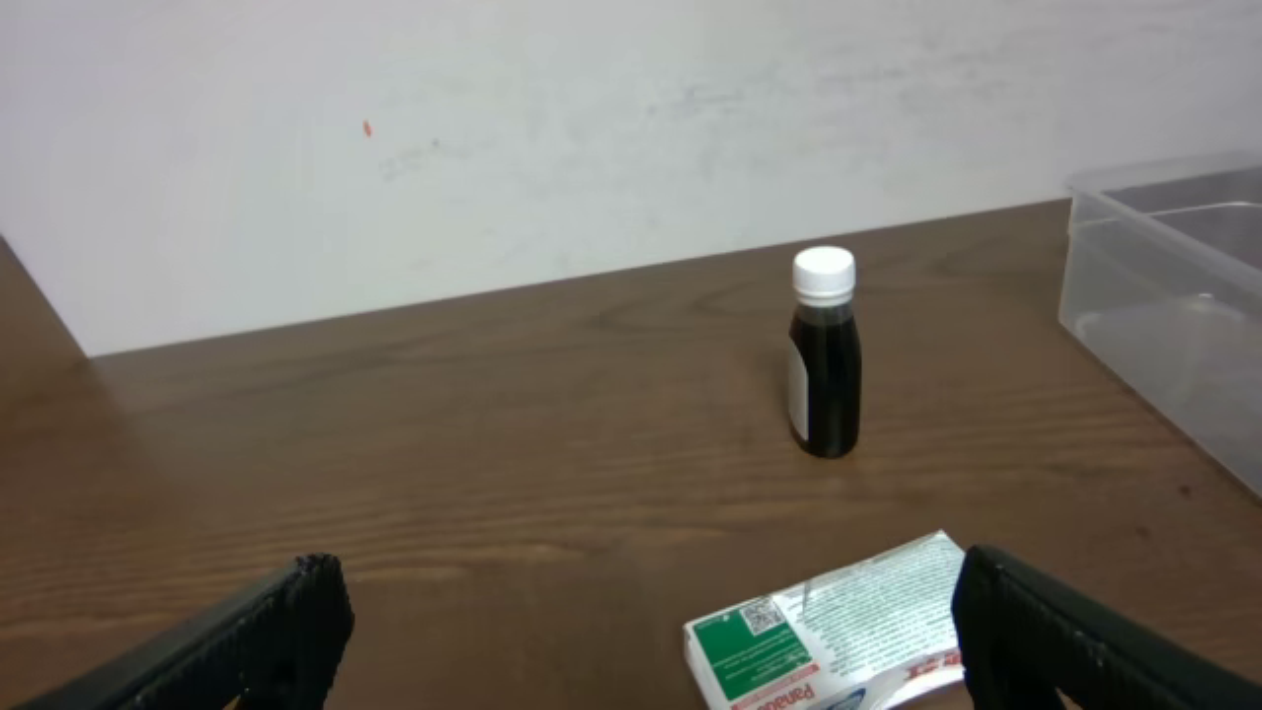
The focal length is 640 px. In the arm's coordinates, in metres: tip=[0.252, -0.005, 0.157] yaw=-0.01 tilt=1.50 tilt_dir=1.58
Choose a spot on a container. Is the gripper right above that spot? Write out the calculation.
Container: pixel (1164, 267)
Going straight down, the gripper lands: below the picture
Error right in the picture ≈ 0.264 m
Error up in the picture ≈ 0.243 m
Picture right, in the arm's axes = (cos(yaw), sin(yaw)) = (cos(-0.01), sin(-0.01)) = (1.000, -0.010)
Picture up, in the arm's axes = (-sin(yaw), cos(yaw)) = (0.010, 1.000)
Move = error right × picture right + error up × picture up = 0.264 × (1.000, -0.010) + 0.243 × (0.010, 1.000) = (0.266, 0.240) m
Target = tip + move = (0.252, -0.005) + (0.266, 0.240) = (0.518, 0.235) m
Length of the move = √(0.266² + 0.240²) = 0.358 m
Lined up (within 0.02 m)? 0.358 ≥ 0.02, so no
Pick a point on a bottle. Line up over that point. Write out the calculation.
Bottle: pixel (825, 365)
Going straight down, the gripper lands: below the picture
Error right in the picture ≈ 0.084 m
Error up in the picture ≈ 0.218 m
Picture right, in the arm's axes = (cos(yaw), sin(yaw)) = (cos(-0.01), sin(-0.01)) = (1.000, -0.010)
Picture up, in the arm's axes = (-sin(yaw), cos(yaw)) = (0.010, 1.000)
Move = error right × picture right + error up × picture up = 0.084 × (1.000, -0.010) + 0.218 × (0.010, 1.000) = (0.086, 0.217) m
Target = tip + move = (0.252, -0.005) + (0.086, 0.217) = (0.338, 0.212) m
Length of the move = √(0.086² + 0.217²) = 0.233 m
Lined up to begin with (within 0.02 m)? 0.233 ≥ 0.02, so no
